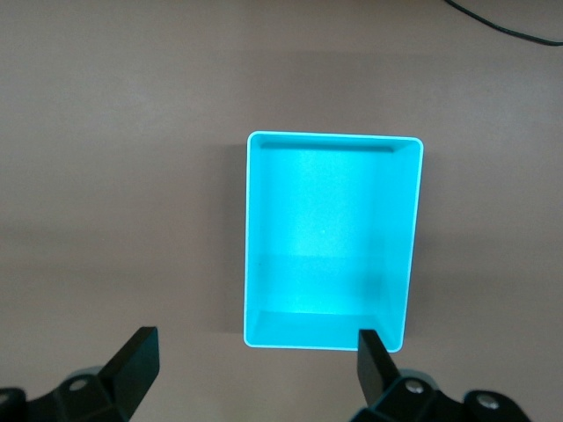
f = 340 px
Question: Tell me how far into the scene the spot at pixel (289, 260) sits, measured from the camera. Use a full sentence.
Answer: From where the picture was taken, the spot at pixel (289, 260) is about 58.5 cm away.

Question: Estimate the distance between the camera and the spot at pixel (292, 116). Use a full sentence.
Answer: The depth of the spot at pixel (292, 116) is 54.8 cm.

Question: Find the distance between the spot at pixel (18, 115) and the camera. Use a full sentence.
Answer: The distance from the camera to the spot at pixel (18, 115) comes out to 55.6 cm.

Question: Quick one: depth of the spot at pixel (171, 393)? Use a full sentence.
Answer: In camera coordinates, the spot at pixel (171, 393) has a depth of 63.6 cm.

